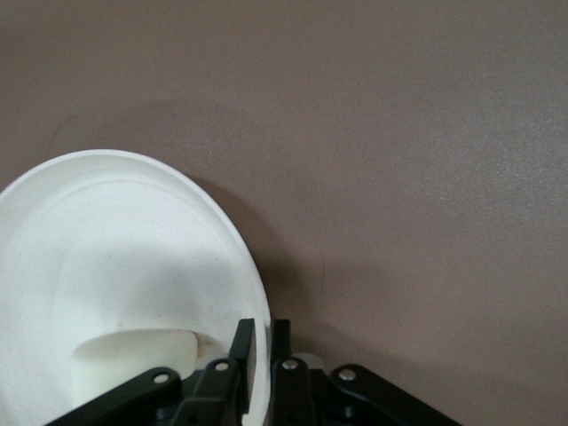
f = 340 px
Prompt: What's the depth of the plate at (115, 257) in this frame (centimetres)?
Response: 19.0 centimetres, roughly.

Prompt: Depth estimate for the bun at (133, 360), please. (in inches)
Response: The camera is 6.7 inches from the bun at (133, 360).

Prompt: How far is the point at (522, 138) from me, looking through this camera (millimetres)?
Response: It's about 157 millimetres away.

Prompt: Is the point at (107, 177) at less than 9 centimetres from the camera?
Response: no

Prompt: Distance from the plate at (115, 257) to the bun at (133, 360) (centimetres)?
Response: ~5.6 centimetres

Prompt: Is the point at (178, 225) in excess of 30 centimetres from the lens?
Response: no

